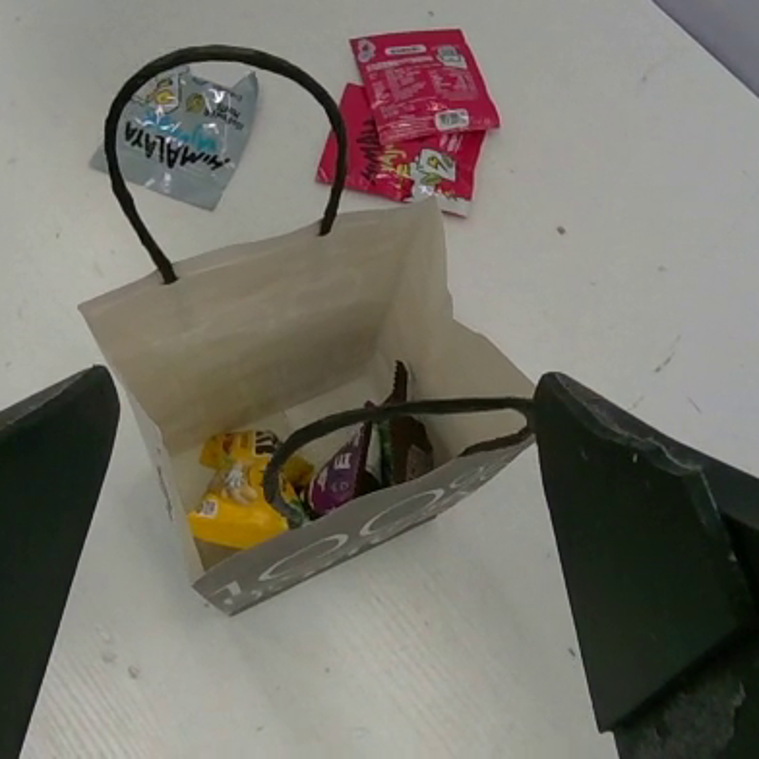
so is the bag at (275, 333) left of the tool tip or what Yes
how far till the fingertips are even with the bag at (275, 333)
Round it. 12 centimetres
